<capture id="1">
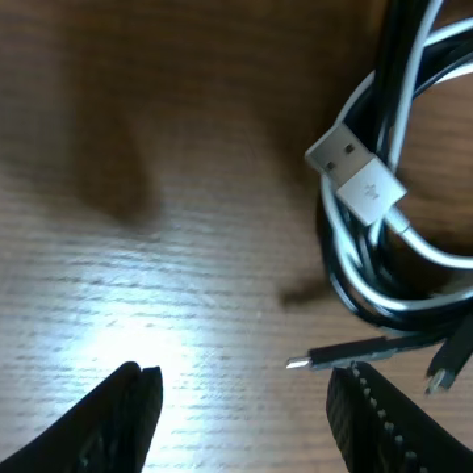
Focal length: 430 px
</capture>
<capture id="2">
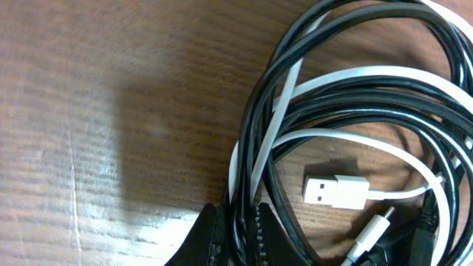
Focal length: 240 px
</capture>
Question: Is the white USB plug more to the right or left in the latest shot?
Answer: Right.

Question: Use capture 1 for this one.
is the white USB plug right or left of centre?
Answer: Right.

